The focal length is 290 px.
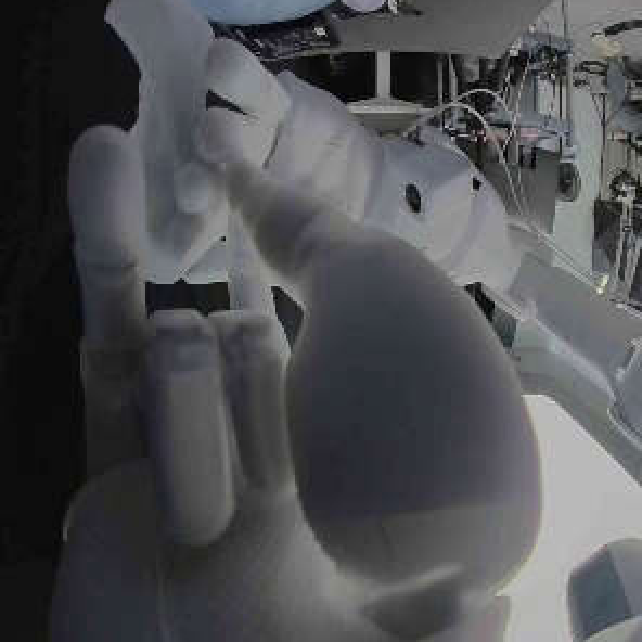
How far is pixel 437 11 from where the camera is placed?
1.214 feet

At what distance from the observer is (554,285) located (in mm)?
375

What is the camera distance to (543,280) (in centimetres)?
38.2

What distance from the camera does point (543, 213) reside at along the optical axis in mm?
1173

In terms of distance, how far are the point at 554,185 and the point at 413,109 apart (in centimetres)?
79.5

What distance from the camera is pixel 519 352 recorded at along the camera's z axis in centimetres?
293.4

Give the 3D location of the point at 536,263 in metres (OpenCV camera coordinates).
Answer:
(0.338, -0.063, 0.384)

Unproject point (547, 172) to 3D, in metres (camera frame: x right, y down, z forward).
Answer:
(1.152, -0.561, 1.139)

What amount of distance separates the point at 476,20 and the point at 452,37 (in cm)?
8.1

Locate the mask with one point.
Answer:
(150, 48)

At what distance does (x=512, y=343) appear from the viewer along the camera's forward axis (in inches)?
117.43

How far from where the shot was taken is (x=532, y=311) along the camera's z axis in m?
0.399

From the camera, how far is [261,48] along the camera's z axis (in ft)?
1.560
